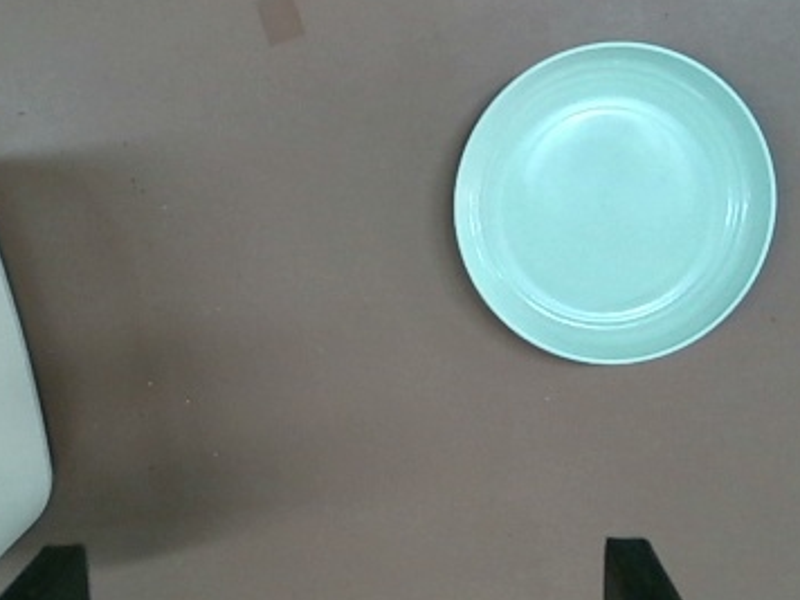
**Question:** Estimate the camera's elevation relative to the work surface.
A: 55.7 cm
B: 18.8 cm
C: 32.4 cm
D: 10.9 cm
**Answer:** A: 55.7 cm

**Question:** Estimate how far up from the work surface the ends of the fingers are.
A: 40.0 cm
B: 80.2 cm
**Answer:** A: 40.0 cm

